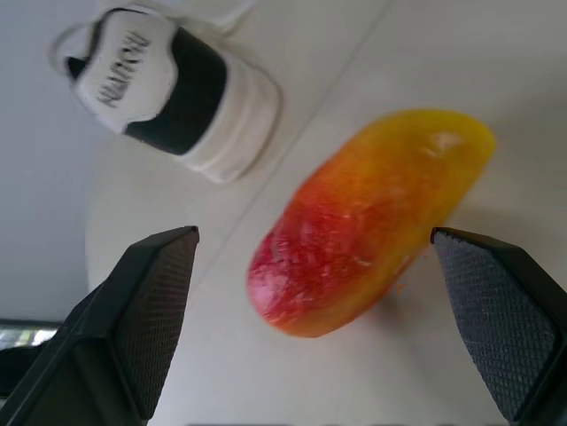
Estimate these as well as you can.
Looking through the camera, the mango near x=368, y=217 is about 4 inches away.
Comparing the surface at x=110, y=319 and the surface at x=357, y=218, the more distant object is the surface at x=357, y=218.
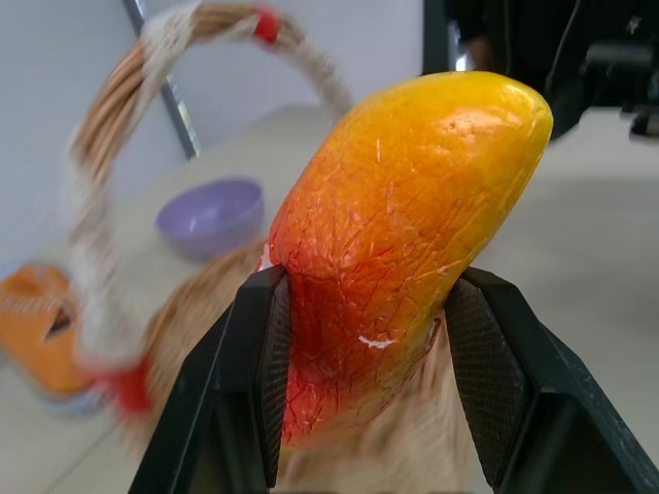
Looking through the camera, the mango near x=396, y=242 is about 3 inches away.
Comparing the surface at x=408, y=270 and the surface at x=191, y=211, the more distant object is the surface at x=191, y=211.
